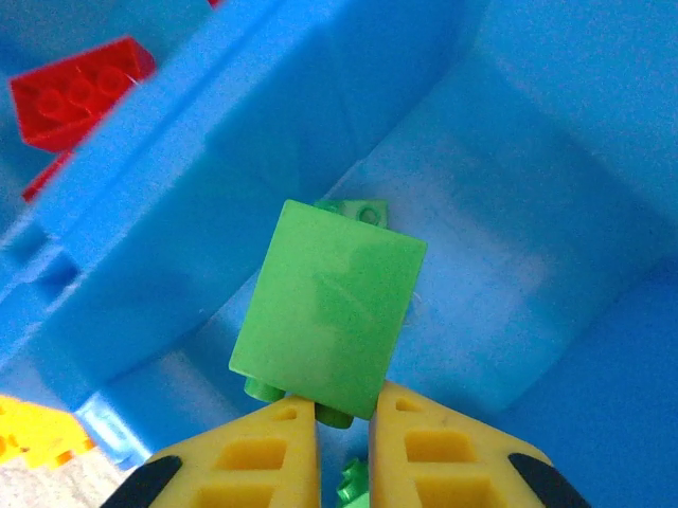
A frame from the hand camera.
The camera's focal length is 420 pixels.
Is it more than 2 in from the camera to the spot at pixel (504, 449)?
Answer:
yes
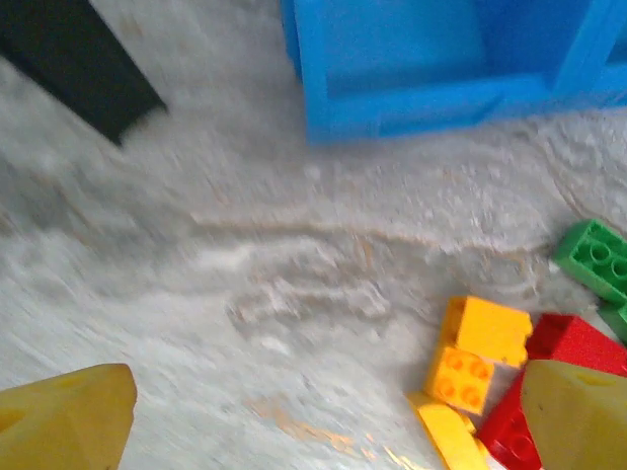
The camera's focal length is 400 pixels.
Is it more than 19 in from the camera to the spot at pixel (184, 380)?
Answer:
no
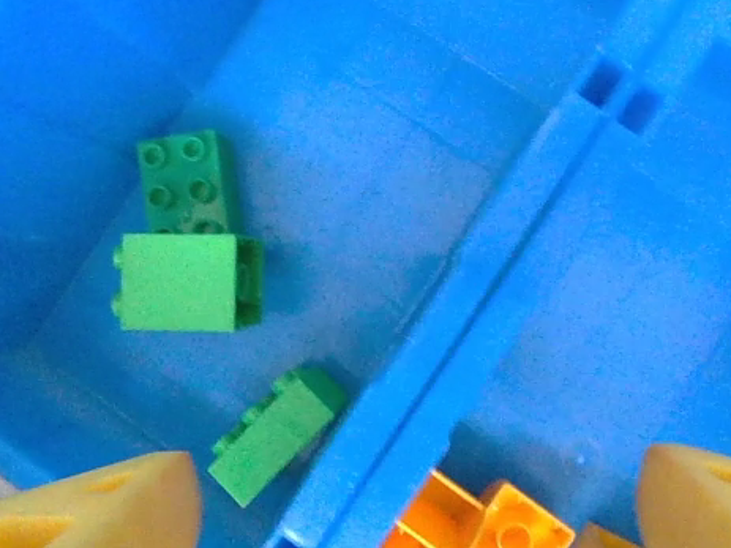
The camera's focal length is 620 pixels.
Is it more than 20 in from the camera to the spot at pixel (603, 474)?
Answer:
no
